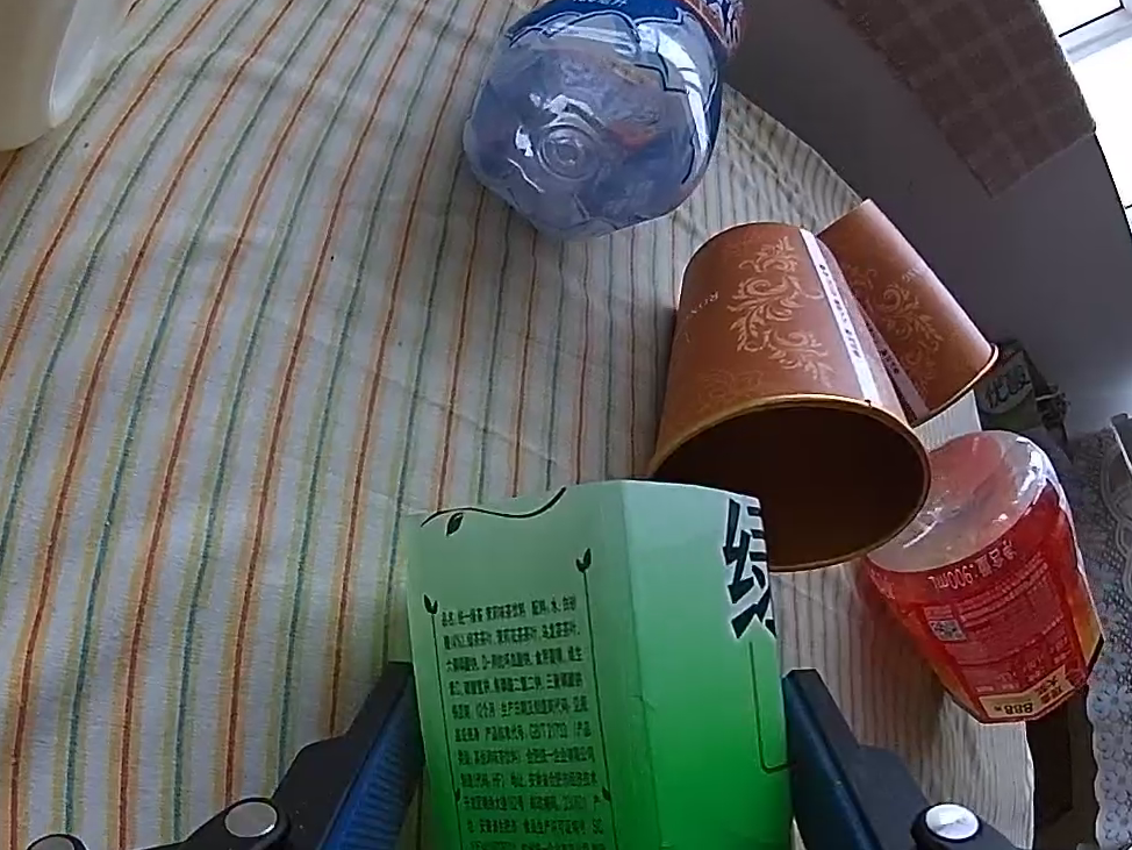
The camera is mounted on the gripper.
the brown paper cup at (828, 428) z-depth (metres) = 0.192
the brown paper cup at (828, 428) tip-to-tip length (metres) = 0.098
